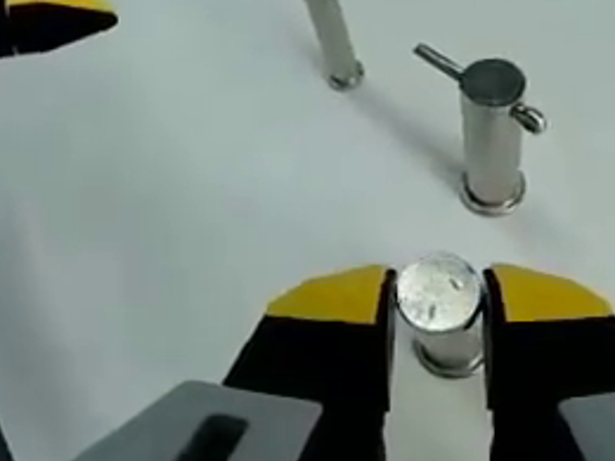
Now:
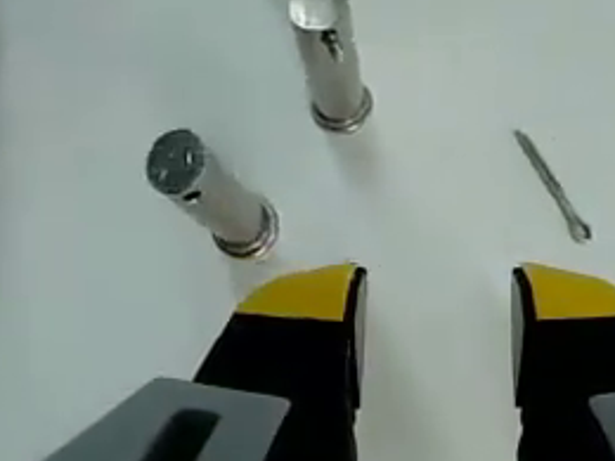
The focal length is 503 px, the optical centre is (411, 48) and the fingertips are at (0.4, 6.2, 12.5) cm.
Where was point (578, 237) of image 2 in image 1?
out of view
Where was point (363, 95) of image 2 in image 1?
[518, 173]
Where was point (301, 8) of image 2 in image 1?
[466, 91]
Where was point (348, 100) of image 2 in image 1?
[509, 180]
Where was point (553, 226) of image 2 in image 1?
out of view
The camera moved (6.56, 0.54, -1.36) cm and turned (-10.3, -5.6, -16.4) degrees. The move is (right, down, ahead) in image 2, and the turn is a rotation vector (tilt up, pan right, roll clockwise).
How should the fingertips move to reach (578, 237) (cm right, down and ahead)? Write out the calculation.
In image 1: out of view, so can't triangulate
Estimated depth: about 17.4 cm
Right of the camera: about 6.3 cm
Down from the camera: about 7.2 cm
Offset = (right, down, depth) - fingertips = (6.3, 7.2, 17.4) - (0.4, 6.2, 12.5) = (5.9, 1.0, 4.9) cm
Between the fingers? no
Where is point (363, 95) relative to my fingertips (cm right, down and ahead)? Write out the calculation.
In image 1: (518, 173)
Lens distortion: small
With the camera's turn undone = (518, 173) rotated by (10.3, 5.6, 16.4) degrees = (539, 114)
Shift in x = 539 - 363 = 176 px
Pixels from centre = 539 - 411 = 128 px
Depth = (focal length * move right - pixels from centre * move ahead) / shift = (503 * 6.56 - 128 * (-1.36)) / 176 = (3299.68 - (-174.08)) / 176 = 3473.76 / 176 = 19.7 cm
Right of the camera = (x - centre x) * depth / focal length = (363 - 411) * 19.7 / 503 = -1.9 cm
Down from the camera = (y - centre y) * depth / focal length = (95 - 48) * 19.7 / 503 = 1.8 cm
Offset = (right, down, depth) - fingertips = (-1.9, 1.8, 19.7) - (0.4, 6.2, 12.5) = (-2.3, -4.4, 7.2) cm
Between the fingers? no
